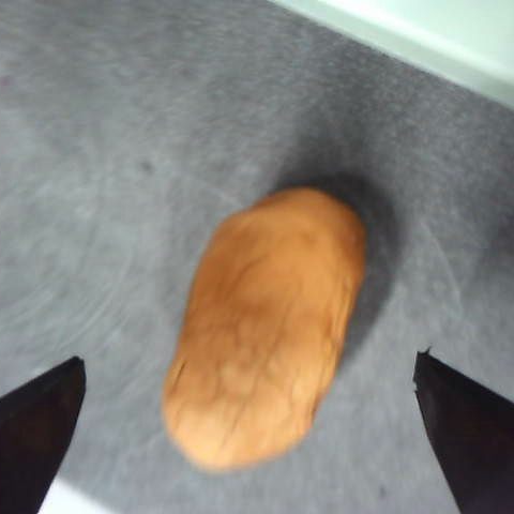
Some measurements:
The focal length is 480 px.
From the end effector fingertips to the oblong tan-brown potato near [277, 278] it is 25mm.
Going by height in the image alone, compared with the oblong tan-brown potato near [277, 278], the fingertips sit lower.
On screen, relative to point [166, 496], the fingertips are higher.
